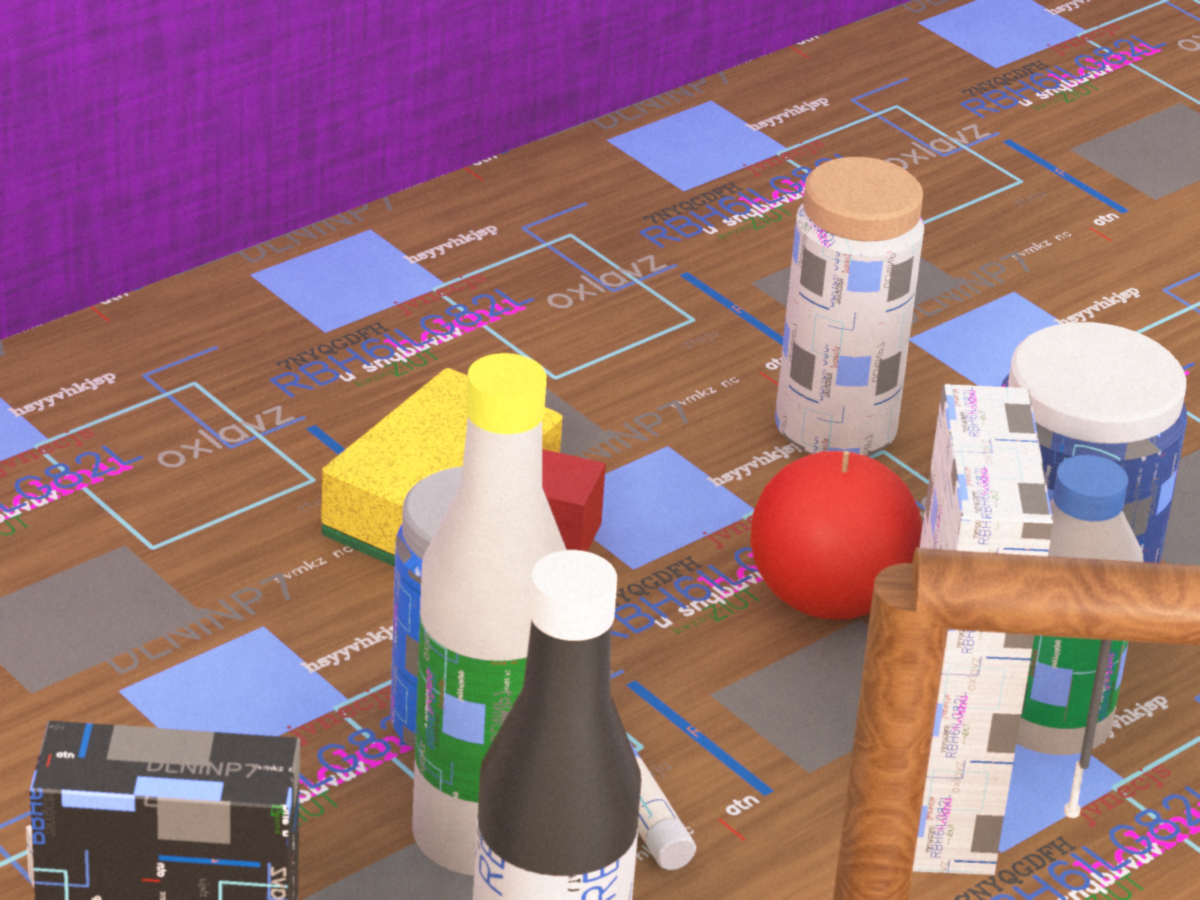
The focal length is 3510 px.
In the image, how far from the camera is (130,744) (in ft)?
4.041

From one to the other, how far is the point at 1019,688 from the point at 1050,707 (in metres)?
0.115

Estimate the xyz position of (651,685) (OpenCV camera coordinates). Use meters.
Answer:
(0.023, 0.105, 1.563)

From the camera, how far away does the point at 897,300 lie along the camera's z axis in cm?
165.8

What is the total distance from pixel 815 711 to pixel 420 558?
0.208 m

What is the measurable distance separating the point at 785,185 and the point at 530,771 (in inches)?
27.90

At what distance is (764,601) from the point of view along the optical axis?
161.7cm

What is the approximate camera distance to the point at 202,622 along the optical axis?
158.0cm

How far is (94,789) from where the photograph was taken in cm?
121.1

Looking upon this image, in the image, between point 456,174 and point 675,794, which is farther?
point 456,174

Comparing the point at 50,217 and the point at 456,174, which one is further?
the point at 456,174

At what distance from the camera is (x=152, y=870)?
1229 millimetres

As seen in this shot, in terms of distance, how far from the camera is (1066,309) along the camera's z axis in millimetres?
1834

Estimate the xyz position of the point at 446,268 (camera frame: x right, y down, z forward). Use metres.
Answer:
(-0.080, -0.095, 1.831)

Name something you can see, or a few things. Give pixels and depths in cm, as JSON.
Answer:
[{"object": "bottle", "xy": [479, 602], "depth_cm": 137.4}, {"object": "bolt", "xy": [1072, 806], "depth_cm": 128.1}]

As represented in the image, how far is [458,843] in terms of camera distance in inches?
56.97

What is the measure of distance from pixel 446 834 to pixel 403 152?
53.6 centimetres

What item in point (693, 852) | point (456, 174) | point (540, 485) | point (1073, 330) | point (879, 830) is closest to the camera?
point (879, 830)
